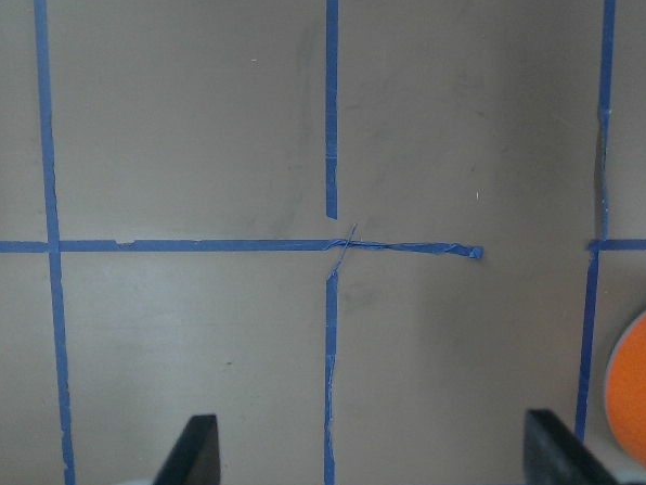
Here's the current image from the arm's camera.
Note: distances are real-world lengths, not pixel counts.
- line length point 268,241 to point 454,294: 17.3 centimeters
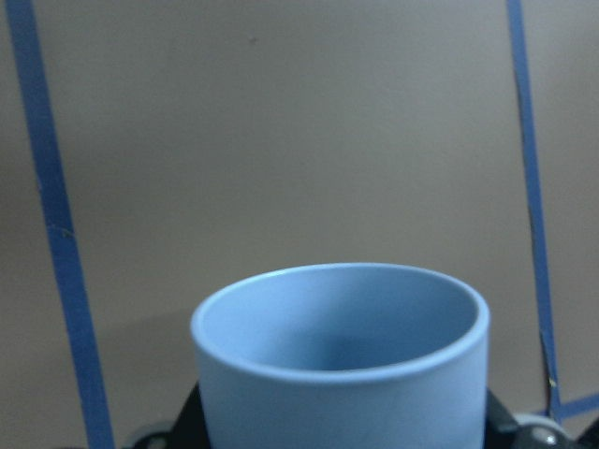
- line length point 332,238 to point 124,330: 10.2 centimeters
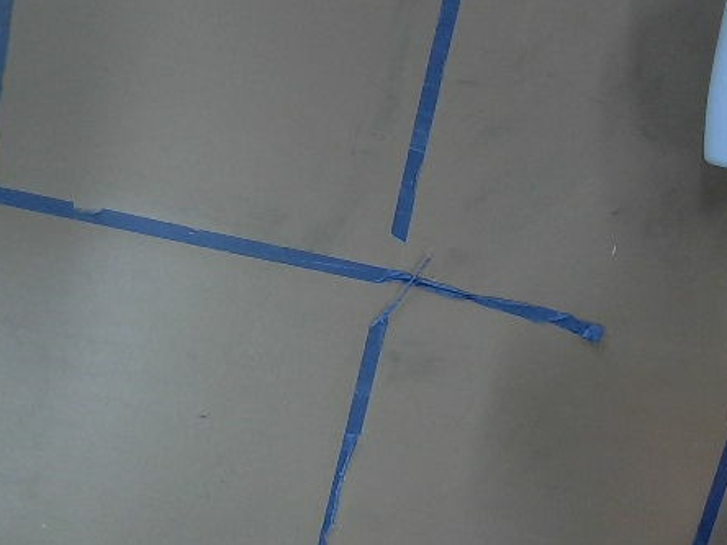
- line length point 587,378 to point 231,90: 27.2 centimeters
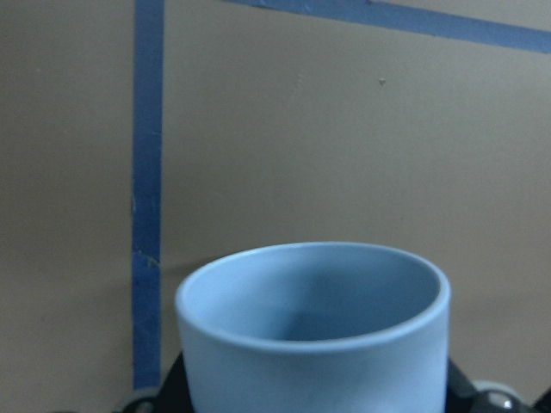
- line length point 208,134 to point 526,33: 15.7 centimeters
